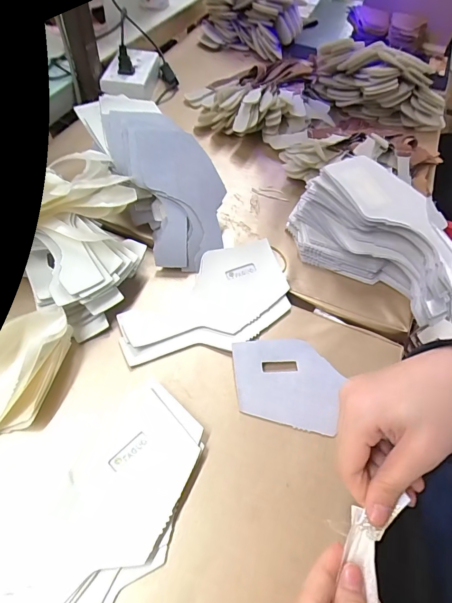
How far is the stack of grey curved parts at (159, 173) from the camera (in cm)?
45.4
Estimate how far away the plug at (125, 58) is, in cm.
59.4
